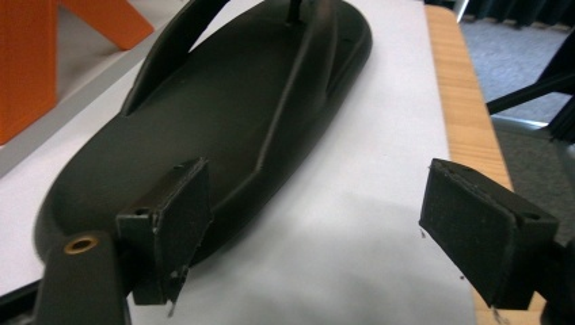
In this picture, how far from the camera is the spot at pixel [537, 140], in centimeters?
107.5
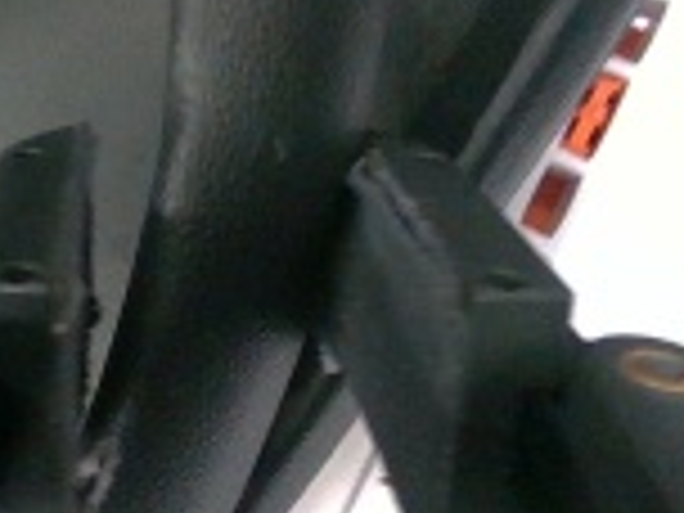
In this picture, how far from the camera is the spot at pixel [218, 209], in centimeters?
9.1
